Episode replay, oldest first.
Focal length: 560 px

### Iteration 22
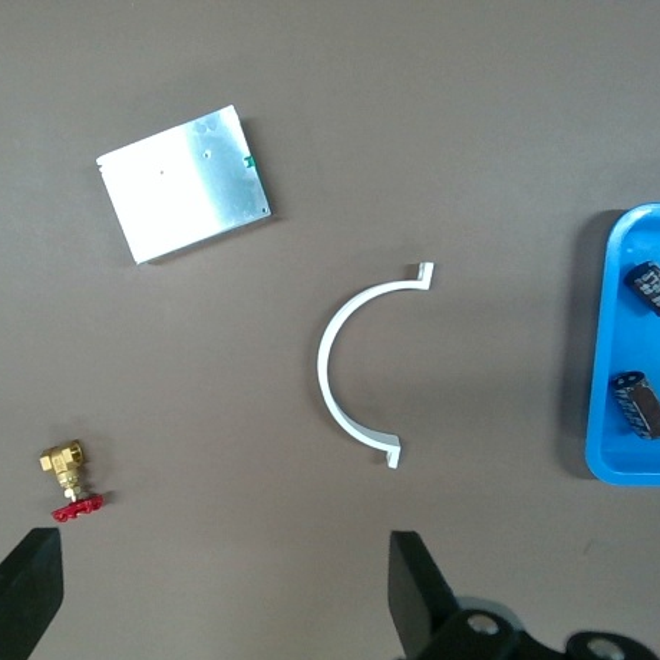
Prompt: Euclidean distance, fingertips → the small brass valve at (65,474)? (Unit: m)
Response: From the end effector fingertips to the small brass valve at (65,474) it is 0.436 m.


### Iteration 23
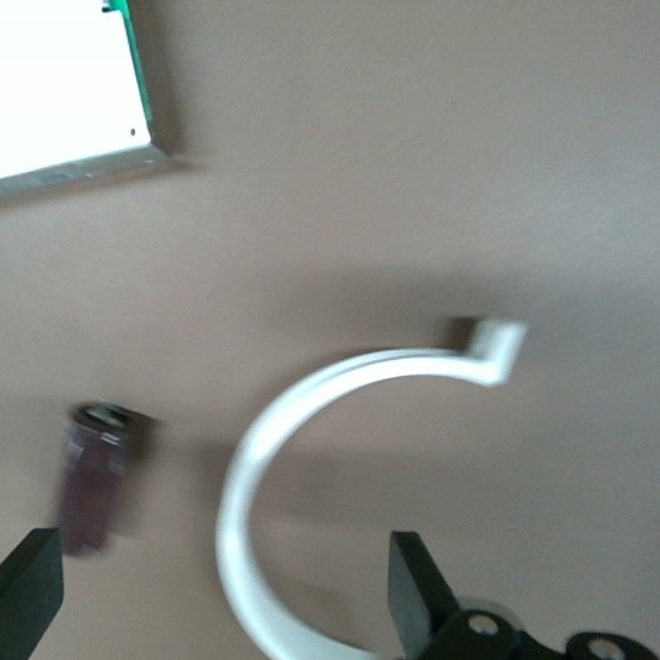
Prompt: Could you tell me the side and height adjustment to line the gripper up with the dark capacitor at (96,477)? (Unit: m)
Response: Depth aside, aligning with the dark capacitor at (96,477) needs a move of 0.059 m to the left and 0.002 m up.


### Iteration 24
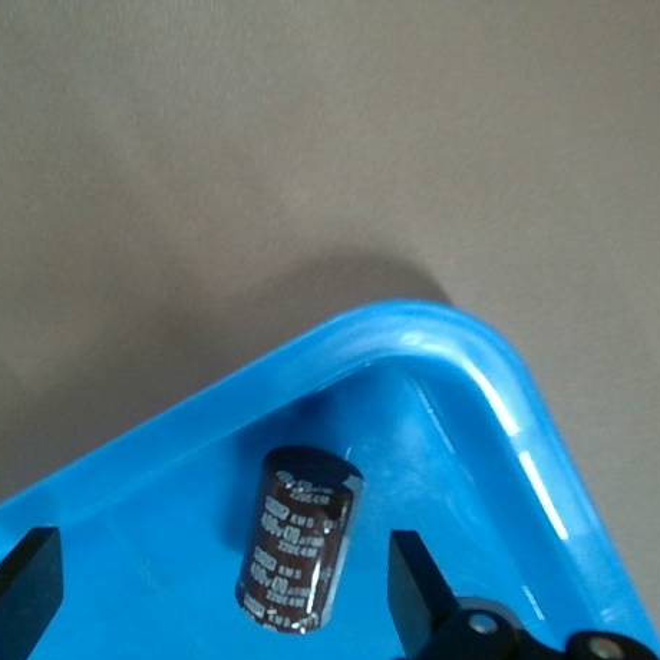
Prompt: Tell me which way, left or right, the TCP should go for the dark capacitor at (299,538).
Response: With the gripper as reference, the dark capacitor at (299,538) sits to the right.

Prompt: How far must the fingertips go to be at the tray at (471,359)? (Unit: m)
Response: The straight-line distance between the gripper tips and the tray at (471,359) is 0.091 m.


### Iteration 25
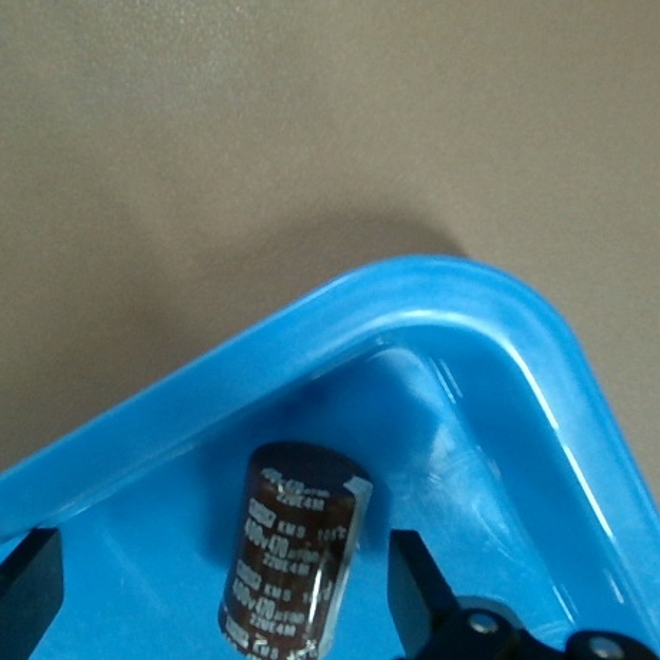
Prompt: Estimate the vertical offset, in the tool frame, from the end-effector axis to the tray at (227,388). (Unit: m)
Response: The tool-frame vertical offset from the gripper line to the tray at (227,388) comes out to 0.058 m up.

